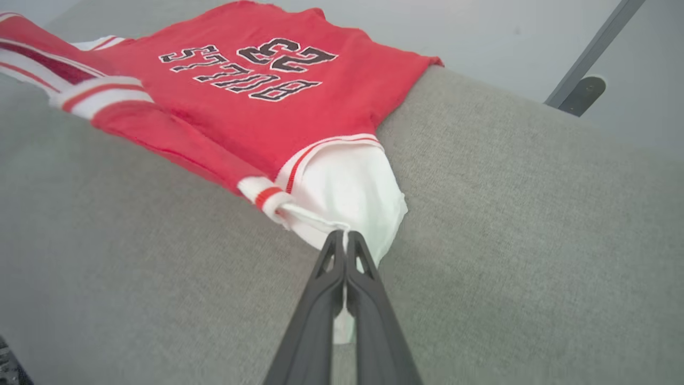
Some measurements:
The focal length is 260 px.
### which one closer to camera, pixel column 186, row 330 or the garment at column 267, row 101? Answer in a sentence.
Between the garment at column 267, row 101 and pixel column 186, row 330, the nearer to the camera turns out to be pixel column 186, row 330.

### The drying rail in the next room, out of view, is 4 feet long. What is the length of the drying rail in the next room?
The drying rail is 4 feet long.

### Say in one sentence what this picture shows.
A gripper is at the white edge of a red and white piece of clothing spread on a grey surface.

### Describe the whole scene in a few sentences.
A red garment with white parts and striped trim lies on a plain grey surface, with dark lettering and a number on it that appear upside down. Two dark gripper fingers reach in from the bottom of the picture to a white part of the fabric. A slanted bar and a dark rounded shape can be seen at the upper right.

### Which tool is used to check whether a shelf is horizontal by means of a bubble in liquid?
A spirit level

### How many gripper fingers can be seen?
Two

